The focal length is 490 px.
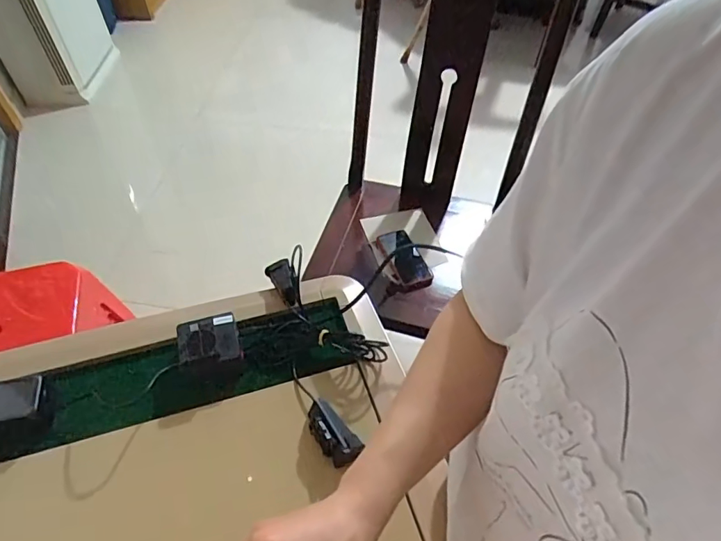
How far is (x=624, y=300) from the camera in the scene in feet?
0.790

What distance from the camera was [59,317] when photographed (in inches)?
36.24

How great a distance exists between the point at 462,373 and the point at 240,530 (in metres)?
0.331

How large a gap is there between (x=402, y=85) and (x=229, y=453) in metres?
1.952

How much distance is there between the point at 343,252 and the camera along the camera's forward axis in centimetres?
119.0

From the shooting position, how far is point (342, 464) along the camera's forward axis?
0.556 meters

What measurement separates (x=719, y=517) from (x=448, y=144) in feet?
3.518

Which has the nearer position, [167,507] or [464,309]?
[464,309]

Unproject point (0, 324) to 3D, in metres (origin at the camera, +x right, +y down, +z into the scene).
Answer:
(-0.673, 0.101, 0.863)

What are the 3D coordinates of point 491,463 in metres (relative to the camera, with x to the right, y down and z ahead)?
(0.089, 0.133, 0.347)

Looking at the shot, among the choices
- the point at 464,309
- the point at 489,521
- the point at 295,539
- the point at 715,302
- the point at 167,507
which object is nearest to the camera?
the point at 715,302

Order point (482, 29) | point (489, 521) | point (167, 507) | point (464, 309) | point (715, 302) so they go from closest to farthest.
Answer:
1. point (715, 302)
2. point (489, 521)
3. point (464, 309)
4. point (167, 507)
5. point (482, 29)

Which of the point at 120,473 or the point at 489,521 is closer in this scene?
the point at 489,521

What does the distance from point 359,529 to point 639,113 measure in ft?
0.981

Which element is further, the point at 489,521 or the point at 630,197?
the point at 489,521

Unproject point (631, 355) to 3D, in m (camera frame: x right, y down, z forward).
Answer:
(0.124, 0.039, 0.239)

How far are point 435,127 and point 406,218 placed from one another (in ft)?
0.767

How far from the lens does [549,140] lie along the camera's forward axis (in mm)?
296

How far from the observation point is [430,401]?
1.283ft

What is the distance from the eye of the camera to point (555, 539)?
0.282 meters

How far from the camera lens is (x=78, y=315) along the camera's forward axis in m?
0.976

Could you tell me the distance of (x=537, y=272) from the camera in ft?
1.032

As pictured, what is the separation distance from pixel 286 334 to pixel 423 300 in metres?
0.522
